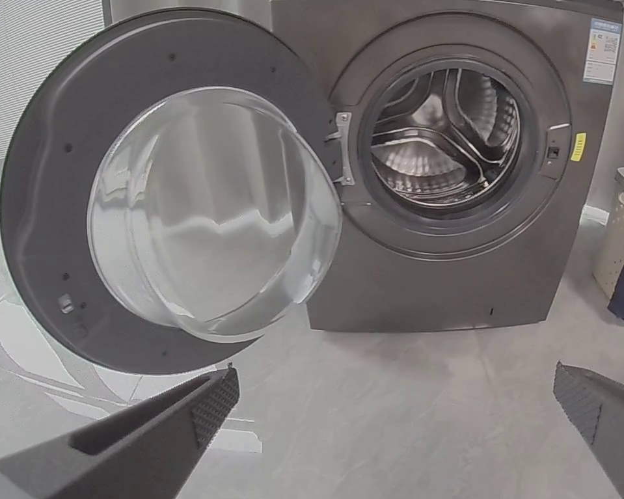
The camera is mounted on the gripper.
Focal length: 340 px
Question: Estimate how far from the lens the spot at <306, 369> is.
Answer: About 75.7 centimeters

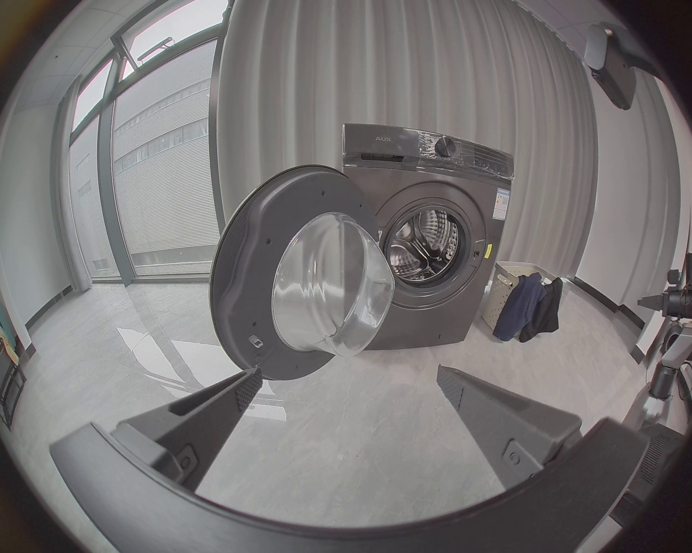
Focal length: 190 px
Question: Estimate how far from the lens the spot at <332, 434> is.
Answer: About 47.5 centimeters

